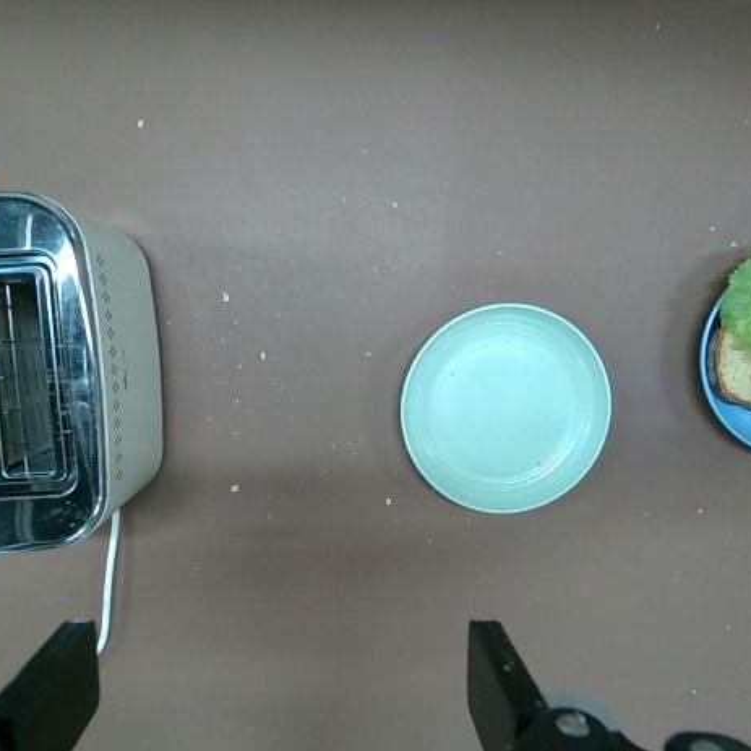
Would you say the mint-green plate is wider than 0.085 m?
Yes
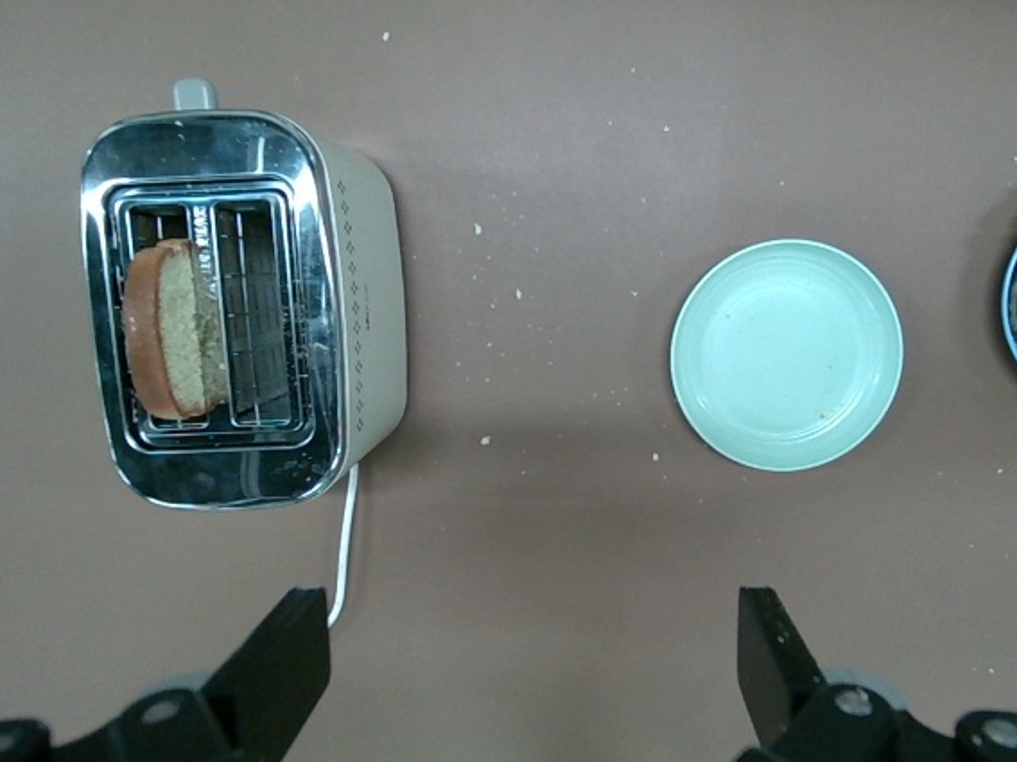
Would you say the toaster is wider than 0.16 m?
Yes
